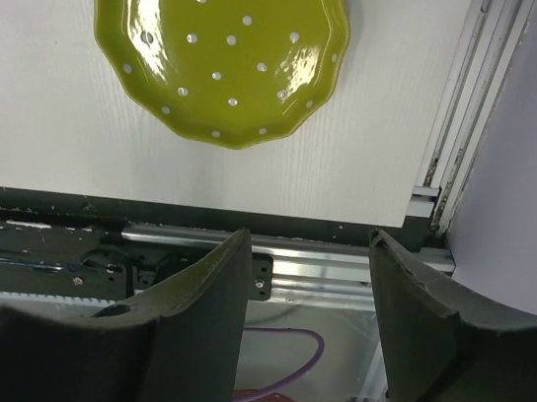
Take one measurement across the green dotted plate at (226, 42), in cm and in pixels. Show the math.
Physical span ≈ 19.1 cm
Edges: (104, 51), (345, 51)
Span in pixels = 345 - 104 = 241 px
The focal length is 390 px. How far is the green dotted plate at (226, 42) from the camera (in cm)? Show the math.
Depth = focal length * physical span / span in pixels = 390 * 19.1 / 241 = 30.9 cm
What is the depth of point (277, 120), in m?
0.34
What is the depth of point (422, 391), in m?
0.08
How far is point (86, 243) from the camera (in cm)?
43.5
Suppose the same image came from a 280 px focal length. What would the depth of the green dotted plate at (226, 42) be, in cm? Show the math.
Depth = focal length * physical span / span in pixels = 280 * 19.1 / 241 = 22.2 cm
